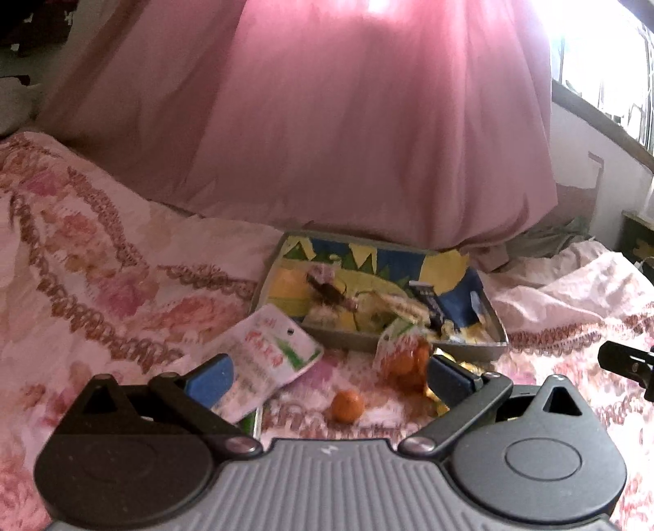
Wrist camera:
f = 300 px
**Question:** What's the minimum gripper opening that fits around the brown sweet at x=348, y=406? Tell me briefly.
**Answer:** Somewhere near 3.4 cm.

